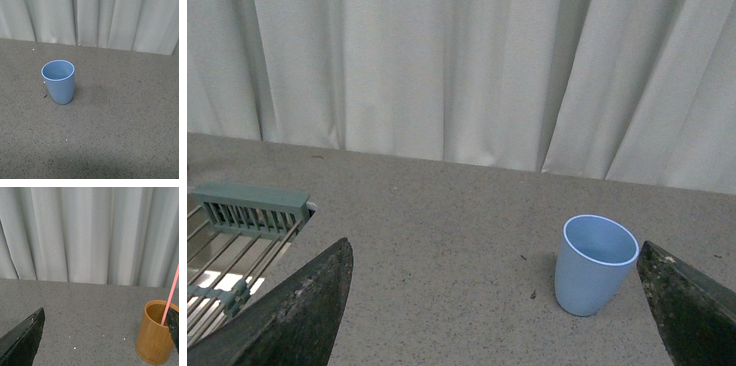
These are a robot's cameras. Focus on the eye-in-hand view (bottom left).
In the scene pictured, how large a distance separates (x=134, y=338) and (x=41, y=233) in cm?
46.0

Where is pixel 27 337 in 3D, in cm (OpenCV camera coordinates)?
(-3.2, 3.2, 7.6)

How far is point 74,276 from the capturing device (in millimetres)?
650

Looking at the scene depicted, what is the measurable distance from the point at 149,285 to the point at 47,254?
443 millimetres

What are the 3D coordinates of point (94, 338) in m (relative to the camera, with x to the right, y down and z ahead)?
(0.013, 0.169, 0.404)

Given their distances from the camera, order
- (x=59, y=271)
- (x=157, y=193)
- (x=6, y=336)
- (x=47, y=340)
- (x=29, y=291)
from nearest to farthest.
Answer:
(x=6, y=336), (x=47, y=340), (x=157, y=193), (x=29, y=291), (x=59, y=271)

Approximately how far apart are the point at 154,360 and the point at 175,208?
1.468 feet

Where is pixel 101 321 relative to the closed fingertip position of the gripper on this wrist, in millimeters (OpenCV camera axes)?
(28, 114, 356)

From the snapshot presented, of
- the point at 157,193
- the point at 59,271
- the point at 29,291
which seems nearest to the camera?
the point at 157,193

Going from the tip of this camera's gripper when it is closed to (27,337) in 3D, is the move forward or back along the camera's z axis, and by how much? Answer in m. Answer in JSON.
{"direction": "back", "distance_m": 0.024}

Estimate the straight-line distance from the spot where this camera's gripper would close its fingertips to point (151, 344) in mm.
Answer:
271

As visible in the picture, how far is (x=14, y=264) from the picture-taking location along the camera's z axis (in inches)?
24.97

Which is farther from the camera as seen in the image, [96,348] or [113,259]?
[113,259]

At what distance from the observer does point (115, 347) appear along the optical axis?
0.379m

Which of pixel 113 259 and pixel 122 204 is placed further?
pixel 113 259

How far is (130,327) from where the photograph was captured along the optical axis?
0.434 metres

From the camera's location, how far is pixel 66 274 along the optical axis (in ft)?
2.112

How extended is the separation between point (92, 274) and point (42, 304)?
227mm

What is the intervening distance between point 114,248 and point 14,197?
394mm

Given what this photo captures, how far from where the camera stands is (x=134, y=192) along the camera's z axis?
460mm

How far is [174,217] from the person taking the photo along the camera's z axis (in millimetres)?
482

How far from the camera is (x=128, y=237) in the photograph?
0.533m

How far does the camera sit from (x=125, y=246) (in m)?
0.555

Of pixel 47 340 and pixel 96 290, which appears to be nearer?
pixel 47 340

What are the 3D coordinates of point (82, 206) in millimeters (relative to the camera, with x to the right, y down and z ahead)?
(-24, -233, 493)

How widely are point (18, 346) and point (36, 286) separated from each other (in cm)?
58.2

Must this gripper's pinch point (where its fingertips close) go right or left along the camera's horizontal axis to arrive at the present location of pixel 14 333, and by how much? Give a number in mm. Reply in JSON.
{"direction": "left", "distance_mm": 46}
